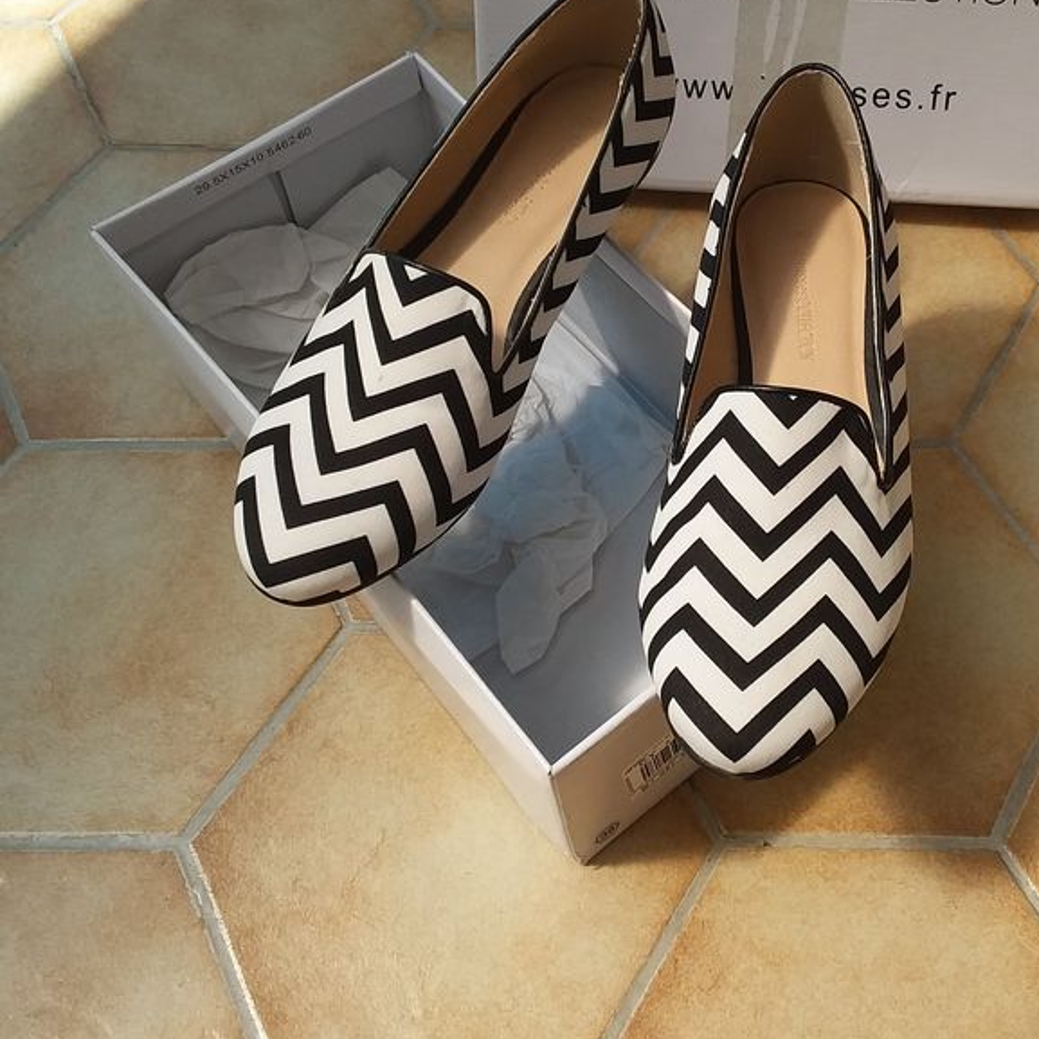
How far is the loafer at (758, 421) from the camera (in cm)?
49.5
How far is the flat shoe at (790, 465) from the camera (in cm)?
49.5
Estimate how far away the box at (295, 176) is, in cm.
58.8
